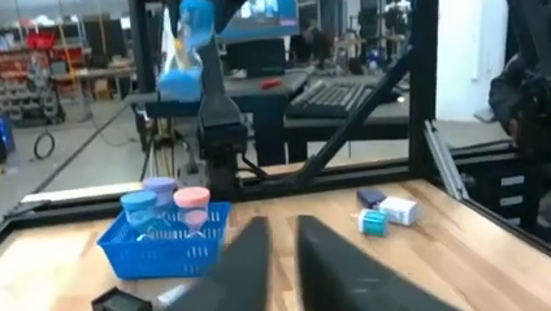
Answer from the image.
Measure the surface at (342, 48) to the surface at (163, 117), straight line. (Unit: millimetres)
3646 millimetres
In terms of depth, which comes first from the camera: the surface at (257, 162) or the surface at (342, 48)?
the surface at (257, 162)
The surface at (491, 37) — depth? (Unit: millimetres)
3806 millimetres
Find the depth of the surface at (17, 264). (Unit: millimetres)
559 millimetres
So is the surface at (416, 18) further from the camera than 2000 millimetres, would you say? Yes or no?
no
